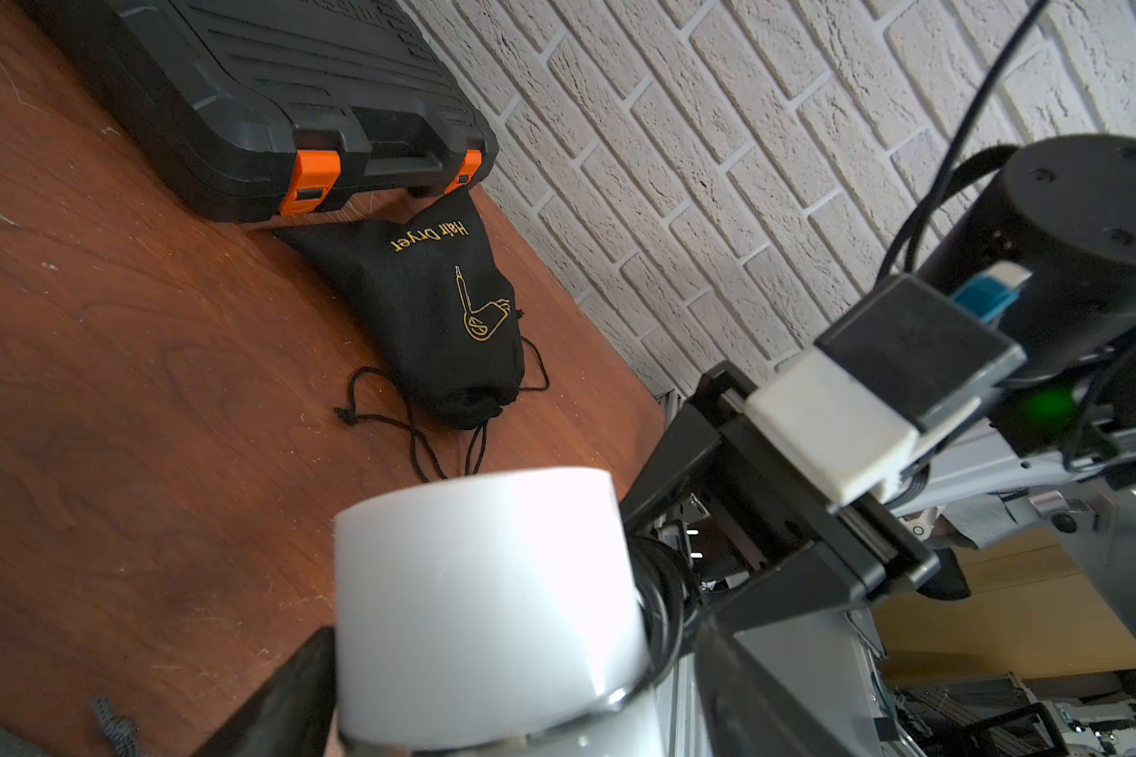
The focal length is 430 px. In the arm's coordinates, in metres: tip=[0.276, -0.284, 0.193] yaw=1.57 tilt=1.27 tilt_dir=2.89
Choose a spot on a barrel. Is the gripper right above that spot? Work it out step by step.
Barrel: pixel (476, 597)
Going straight down, the gripper lands at: (523, 637)
Offset right in the picture ≈ -0.026 m
Offset up in the picture ≈ -0.002 m
Picture right, in the arm's axes = (cos(yaw), sin(yaw)) = (cos(1.57), sin(1.57)) = (0.001, 1.000)
Picture up, in the arm's axes = (-sin(yaw), cos(yaw)) = (-1.000, 0.001)
Move = offset right · picture right + offset up · picture up = -0.026 · (0.001, 1.000) + (-0.002) · (-1.000, 0.001) = (0.002, -0.026) m
Target = tip + move = (0.276, -0.284) + (0.002, -0.026) = (0.278, -0.310) m
Distance to move = √(0.002² + (-0.026)²) = 0.026 m
Lined up (within 0.02 m)? 0.026 ≥ 0.02, so no
